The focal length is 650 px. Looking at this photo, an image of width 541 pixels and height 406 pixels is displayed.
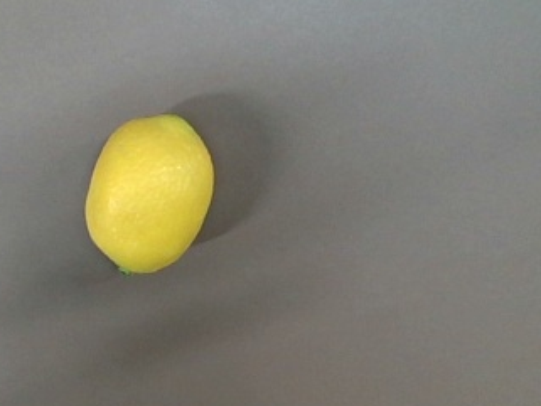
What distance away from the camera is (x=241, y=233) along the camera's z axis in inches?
15.09

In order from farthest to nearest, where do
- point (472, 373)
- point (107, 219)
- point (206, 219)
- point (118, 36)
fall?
point (472, 373)
point (206, 219)
point (118, 36)
point (107, 219)

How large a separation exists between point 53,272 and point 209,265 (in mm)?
96

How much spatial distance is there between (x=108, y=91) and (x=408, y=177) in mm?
174

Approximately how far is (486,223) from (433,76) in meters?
0.090

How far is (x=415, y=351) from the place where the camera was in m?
0.408

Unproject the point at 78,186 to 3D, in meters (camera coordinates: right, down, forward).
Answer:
(-0.112, -0.010, 0.372)

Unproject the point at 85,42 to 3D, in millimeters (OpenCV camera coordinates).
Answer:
(-101, -87, 351)

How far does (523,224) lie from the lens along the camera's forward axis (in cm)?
38.9

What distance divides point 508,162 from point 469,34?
74 millimetres

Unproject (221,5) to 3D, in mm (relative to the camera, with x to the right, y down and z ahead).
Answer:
(-27, -104, 350)

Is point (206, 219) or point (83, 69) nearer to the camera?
point (83, 69)

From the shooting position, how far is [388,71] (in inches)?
14.27

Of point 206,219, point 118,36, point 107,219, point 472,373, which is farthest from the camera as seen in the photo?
point 472,373

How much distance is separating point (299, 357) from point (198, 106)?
0.166 metres

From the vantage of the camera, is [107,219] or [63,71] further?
[63,71]

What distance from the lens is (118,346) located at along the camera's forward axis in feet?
1.312

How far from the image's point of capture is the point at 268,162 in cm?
37.3

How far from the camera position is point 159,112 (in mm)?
362

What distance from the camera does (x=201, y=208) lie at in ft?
1.089

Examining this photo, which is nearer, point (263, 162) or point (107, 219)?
point (107, 219)

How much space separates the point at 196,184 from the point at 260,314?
11.0cm

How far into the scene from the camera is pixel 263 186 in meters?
0.376
